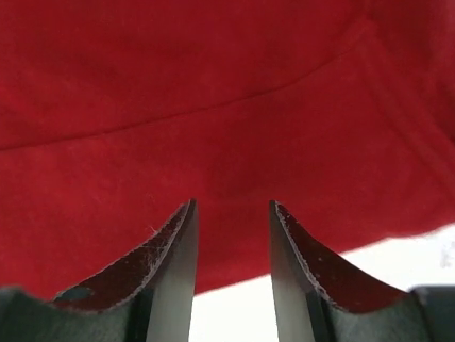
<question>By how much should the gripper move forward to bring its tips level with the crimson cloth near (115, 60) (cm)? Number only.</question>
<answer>4.9</answer>
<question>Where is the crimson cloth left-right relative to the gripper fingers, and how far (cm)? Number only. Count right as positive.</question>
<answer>-4.4</answer>
